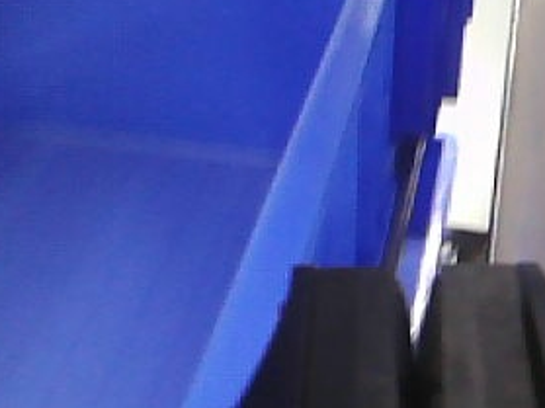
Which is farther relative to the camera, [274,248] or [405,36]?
[405,36]

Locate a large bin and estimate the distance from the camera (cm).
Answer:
(81, 122), 55.2 cm

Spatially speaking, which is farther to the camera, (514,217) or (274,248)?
(514,217)

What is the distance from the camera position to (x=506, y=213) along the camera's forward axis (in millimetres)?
464

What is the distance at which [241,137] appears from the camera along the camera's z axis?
0.529 metres

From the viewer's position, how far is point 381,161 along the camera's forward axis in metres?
0.464

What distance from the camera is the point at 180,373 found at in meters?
0.431

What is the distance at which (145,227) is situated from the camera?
50.3 cm

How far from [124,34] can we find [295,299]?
0.421m

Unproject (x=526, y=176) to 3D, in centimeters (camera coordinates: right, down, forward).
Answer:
(13.0, -1.3, 49.1)

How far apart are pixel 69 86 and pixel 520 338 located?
1.518 feet

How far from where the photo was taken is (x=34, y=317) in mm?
463

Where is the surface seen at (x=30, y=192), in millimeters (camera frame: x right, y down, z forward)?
(-125, -8, 533)

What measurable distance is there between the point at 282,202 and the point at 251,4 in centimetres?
23.3

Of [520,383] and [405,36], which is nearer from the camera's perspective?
[520,383]

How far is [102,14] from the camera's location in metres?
0.511

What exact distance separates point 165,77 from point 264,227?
272 mm

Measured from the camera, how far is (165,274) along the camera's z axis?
0.476 metres
